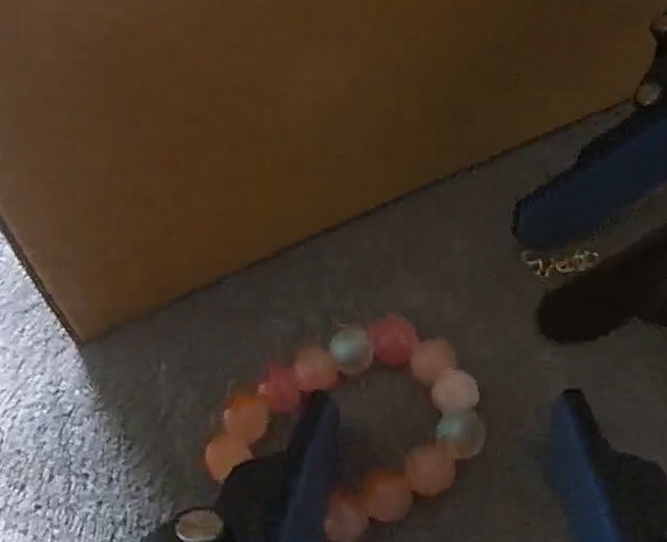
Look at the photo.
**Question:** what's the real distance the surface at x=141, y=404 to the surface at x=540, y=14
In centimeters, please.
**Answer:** 14.0

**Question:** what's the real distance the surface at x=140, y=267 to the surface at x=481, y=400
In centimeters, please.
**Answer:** 8.6

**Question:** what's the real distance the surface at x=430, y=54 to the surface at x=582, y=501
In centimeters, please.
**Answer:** 10.7

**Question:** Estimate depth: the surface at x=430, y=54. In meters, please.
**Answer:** 0.146

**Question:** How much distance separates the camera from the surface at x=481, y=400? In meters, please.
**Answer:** 0.128

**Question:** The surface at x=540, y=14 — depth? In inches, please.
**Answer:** 6.0

